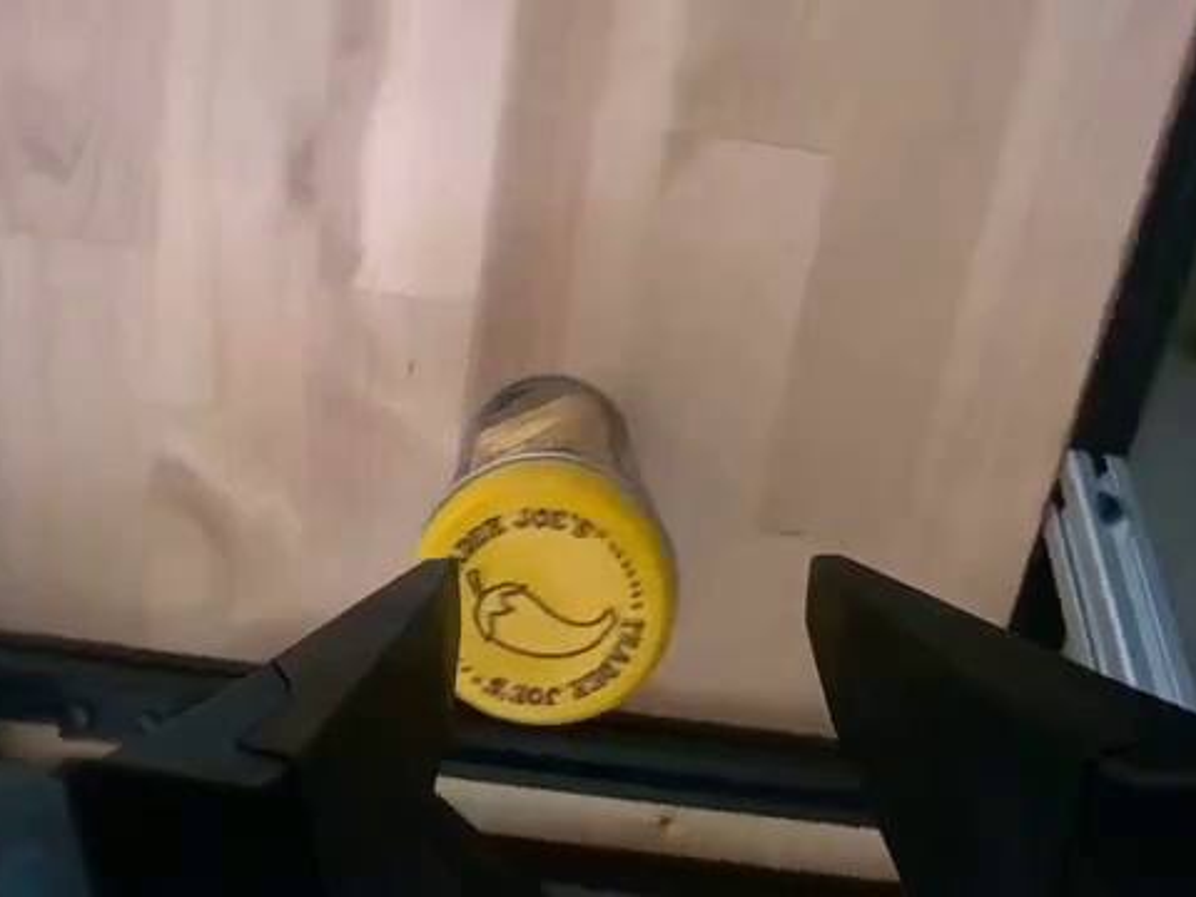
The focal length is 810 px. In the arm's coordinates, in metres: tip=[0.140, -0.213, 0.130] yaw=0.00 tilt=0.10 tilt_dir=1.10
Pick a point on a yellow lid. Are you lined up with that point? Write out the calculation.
Yellow lid: pixel (554, 544)
Where the gripper would land: (598, 520)
Offset right in the picture ≈ -0.007 m
Offset up in the picture ≈ -0.004 m
Picture right, in the arm's axes = (cos(yaw), sin(yaw)) = (cos(0.00), sin(0.00)) = (1.000, 0.000)
Picture up, in the arm's axes = (-sin(yaw), cos(yaw)) = (0.000, 1.000)
Move = offset right × picture right + offset up × picture up = -0.007 × (1.000, 0.000) + (-0.004) × (0.000, 1.000) = (-0.007, -0.004) m
Target = tip + move = (0.140, -0.213) + (-0.007, -0.004) = (0.133, -0.217) m
Length of the move = √((-0.007)² + (-0.004)²) = 0.008 m
Lined up (within 0.02 m)? 0.008 < 0.02, so yes
